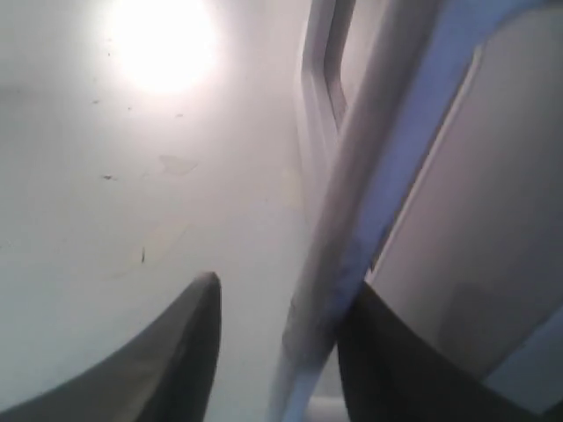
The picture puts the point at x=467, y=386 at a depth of 71 millimeters.
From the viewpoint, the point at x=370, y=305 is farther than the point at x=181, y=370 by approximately 23 millimeters.
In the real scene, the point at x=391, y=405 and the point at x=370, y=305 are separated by 28 millimeters, point to point.
